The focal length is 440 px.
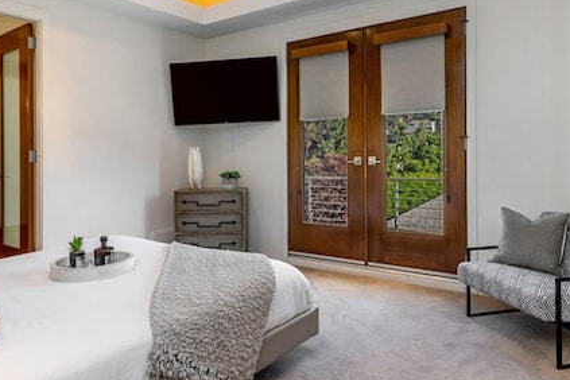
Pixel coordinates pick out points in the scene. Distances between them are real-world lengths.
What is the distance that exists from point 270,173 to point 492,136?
2367 millimetres

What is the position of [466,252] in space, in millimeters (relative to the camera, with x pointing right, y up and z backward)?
(1478, -500, -3660)

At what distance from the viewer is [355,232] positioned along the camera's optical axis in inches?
176

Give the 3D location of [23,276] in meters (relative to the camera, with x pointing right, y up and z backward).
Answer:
(-1.39, -0.46, -2.40)

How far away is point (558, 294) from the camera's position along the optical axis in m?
2.45

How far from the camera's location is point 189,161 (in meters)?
4.95

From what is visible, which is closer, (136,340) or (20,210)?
(136,340)

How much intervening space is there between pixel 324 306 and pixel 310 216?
1.45m

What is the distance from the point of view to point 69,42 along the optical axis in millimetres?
4064

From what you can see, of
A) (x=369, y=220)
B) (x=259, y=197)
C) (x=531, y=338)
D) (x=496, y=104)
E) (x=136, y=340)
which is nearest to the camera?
(x=136, y=340)

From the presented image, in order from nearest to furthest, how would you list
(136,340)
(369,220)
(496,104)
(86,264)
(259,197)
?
(136,340), (86,264), (496,104), (369,220), (259,197)

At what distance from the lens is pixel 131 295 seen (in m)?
2.08

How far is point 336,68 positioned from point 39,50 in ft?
9.13

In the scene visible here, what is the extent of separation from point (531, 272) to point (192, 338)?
2.25 metres

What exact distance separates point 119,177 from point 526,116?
383 centimetres

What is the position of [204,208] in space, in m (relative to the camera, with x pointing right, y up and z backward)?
(-0.87, -0.19, -4.79)

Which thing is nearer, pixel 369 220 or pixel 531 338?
pixel 531 338

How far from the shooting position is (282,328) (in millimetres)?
2370

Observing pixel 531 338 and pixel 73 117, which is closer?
pixel 531 338

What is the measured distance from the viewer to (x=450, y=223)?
3.86 m

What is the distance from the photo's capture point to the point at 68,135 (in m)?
4.13

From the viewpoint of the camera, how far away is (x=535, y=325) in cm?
306

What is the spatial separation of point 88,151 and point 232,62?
1.77m
